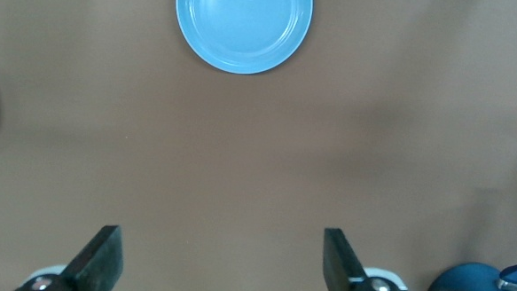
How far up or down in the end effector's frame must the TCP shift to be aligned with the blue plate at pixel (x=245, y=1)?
183 millimetres up
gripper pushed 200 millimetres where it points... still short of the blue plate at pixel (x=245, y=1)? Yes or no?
yes
